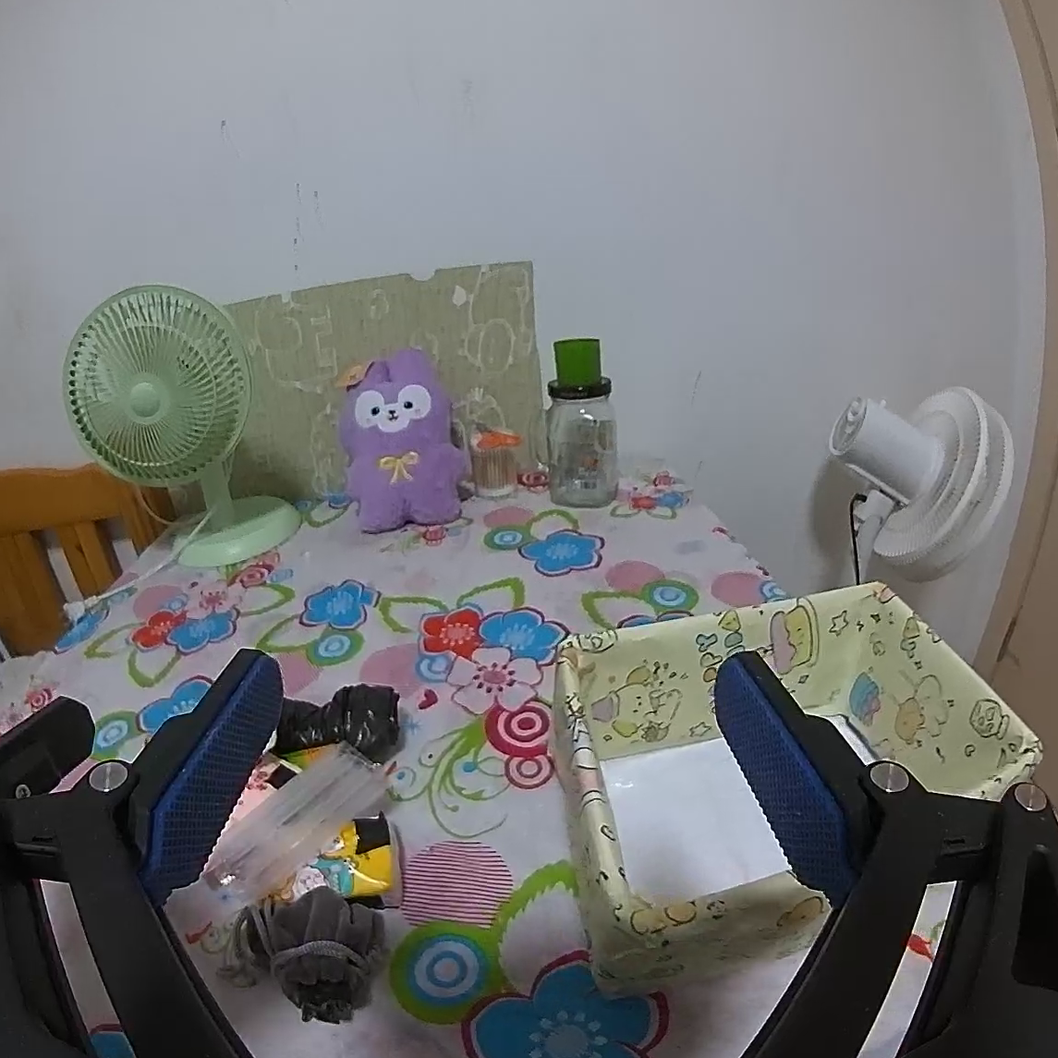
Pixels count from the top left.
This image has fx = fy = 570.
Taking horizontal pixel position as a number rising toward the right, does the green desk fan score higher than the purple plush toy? no
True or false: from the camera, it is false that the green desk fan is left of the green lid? false
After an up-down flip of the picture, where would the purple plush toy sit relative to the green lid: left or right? left
